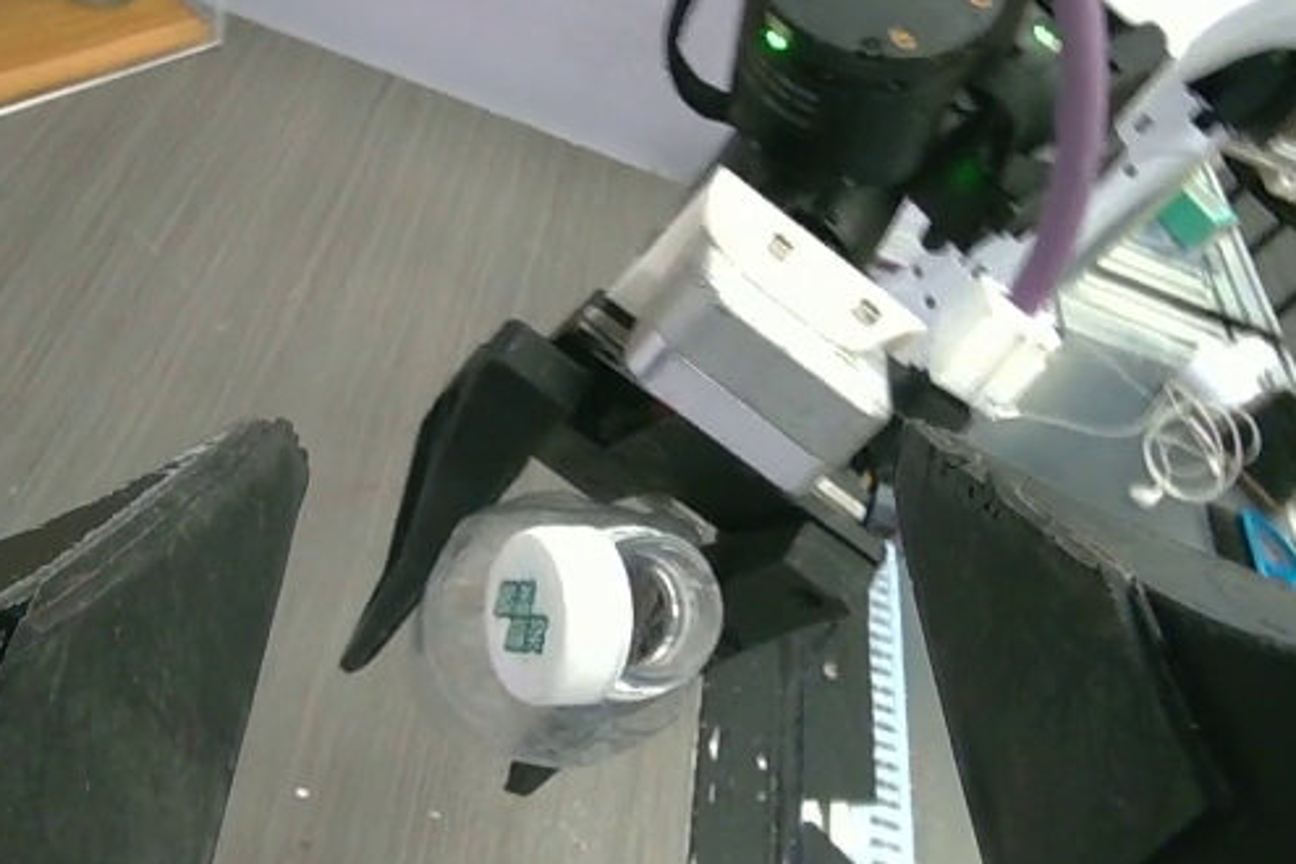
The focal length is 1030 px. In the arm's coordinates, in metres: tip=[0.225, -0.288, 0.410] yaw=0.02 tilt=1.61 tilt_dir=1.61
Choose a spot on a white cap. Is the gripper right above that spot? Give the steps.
White cap: at (558, 590)
Going straight down, the gripper lands at: (499, 608)
Error right in the image ≈ 0.007 m
Error up in the image ≈ -0.003 m
Image right, in the arm's axes = (cos(yaw), sin(yaw)) = (cos(0.02), sin(0.02)) = (1.000, 0.020)
Image up, in the arm's axes = (-sin(yaw), cos(yaw)) = (-0.020, 1.000)
Move = error right * image right + error up * image up = 0.007 * (1.000, 0.020) + (-0.003) * (-0.020, 1.000) = (0.007, -0.003) m
Target = tip + move = (0.225, -0.288) + (0.007, -0.003) = (0.232, -0.291) m
Distance to move = sqrt(0.007^2 + (-0.003)^2) = 0.008 m
Lined up (within 0.02 m)? 0.008 < 0.02, so yes
